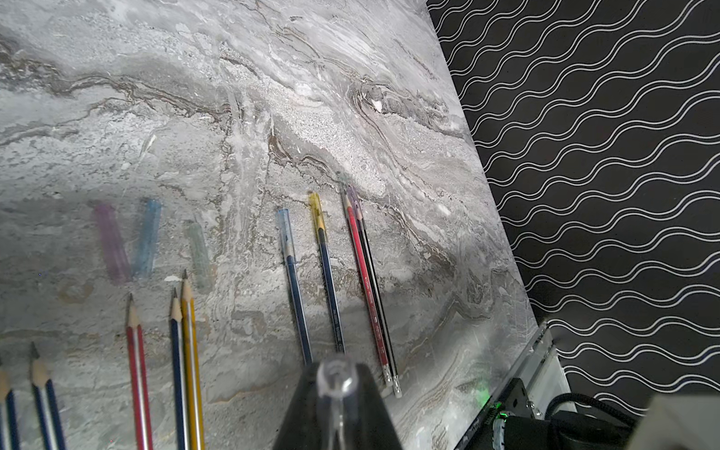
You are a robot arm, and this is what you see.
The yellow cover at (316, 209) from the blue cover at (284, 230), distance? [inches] 1.7 inches
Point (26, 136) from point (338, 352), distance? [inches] 9.9 inches
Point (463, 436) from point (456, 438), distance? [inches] 0.5 inches
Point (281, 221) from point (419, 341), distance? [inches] 8.1 inches
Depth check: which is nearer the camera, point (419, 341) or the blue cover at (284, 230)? The blue cover at (284, 230)
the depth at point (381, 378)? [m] 0.302 meters
